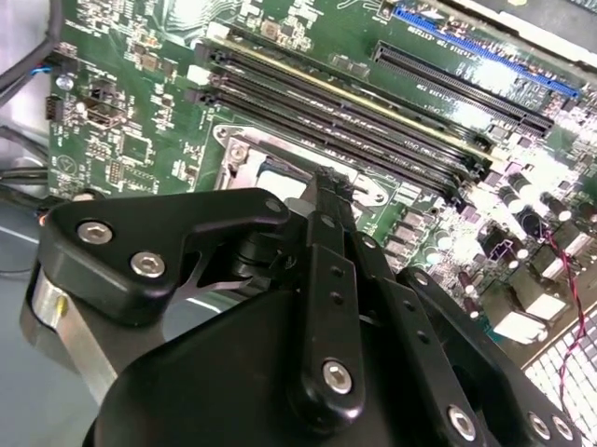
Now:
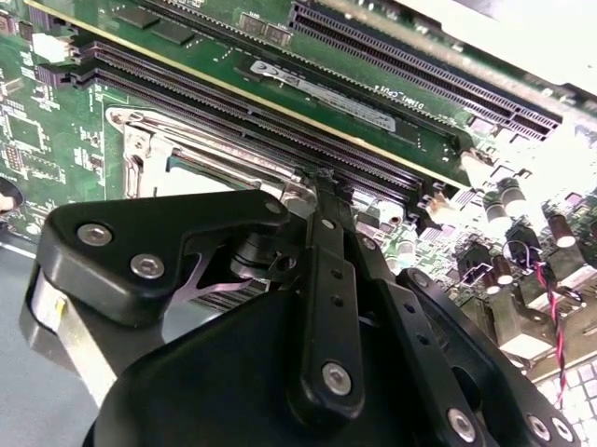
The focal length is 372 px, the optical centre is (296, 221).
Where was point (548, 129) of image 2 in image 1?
[546, 129]
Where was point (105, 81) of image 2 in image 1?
[224, 102]
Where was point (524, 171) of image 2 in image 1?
[529, 165]
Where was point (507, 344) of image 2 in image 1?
[530, 307]
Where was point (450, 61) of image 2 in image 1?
[477, 86]
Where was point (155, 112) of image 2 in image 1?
[254, 127]
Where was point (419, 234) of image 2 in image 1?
[460, 212]
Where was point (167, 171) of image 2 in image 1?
[257, 176]
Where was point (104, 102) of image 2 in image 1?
[213, 121]
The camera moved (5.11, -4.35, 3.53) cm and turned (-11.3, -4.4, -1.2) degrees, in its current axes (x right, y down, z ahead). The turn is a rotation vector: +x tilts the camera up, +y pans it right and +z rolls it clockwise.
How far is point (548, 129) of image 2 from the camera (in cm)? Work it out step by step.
Same point in image 1: (546, 129)
Lens distortion: small
With the camera's turn undone = (546, 129) rotated by (11.3, 4.4, 1.2) degrees = (614, 44)
Parallax in y = 44 - 129 = -85 px
Pixels from centre = 44 - 221 = -177 px
Depth = (focal length × move down - pixels from centre × move ahead) / parallax = (372 × (-4.35) - (-177) × 3.53) / (-85) = (-1618.2 - (-624.81)) / (-85) = -993.39 / (-85) = 11.7 cm
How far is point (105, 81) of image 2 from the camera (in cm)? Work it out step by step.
Same point in image 1: (224, 102)
Lens distortion: small
With the camera's turn undone = (224, 102) rotated by (11.3, 4.4, 1.2) degrees = (252, 15)
Parallax in x = 252 - 105 = 147 px
Pixels from centre = 252 - 296 = -44 px
Depth = (focal length × move right - pixels from centre × move ahead) / parallax = (372 × 5.11 - (-44) × 3.53) / 147 = (1900.92 - (-155.32)) / 147 = 2056.24 / 147 = 14.0 cm
